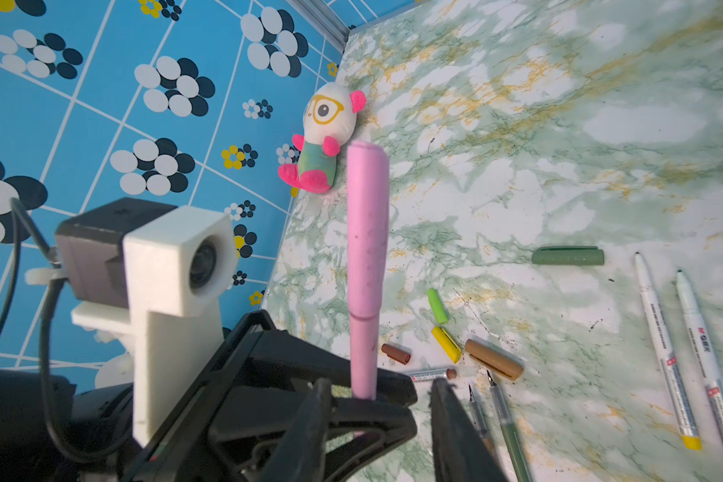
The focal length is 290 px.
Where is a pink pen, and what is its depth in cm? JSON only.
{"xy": [364, 152], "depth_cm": 8.4}
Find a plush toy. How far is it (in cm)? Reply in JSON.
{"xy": [335, 105], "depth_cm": 51.2}
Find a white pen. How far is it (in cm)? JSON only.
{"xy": [663, 346], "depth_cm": 21.8}
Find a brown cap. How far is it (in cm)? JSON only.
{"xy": [487, 357], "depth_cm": 29.7}
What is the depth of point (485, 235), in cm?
34.1
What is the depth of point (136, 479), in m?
0.104
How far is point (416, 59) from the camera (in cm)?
50.0
